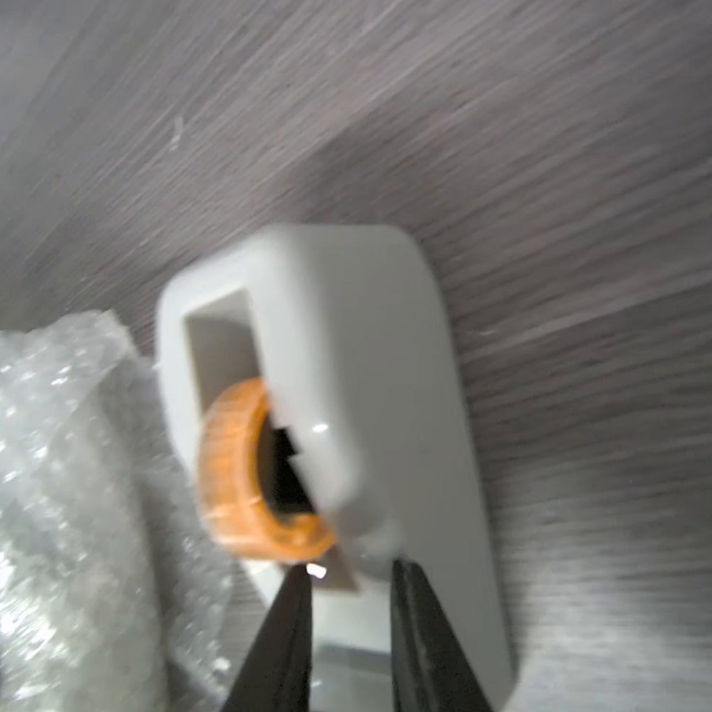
**Advance the TCP 5.9 cm along its approach direction: would it remain short of the bubble wrap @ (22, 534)? True or false?**
False

**Does aligning the hand with the bubble wrap involve moving right? True or false?**
False

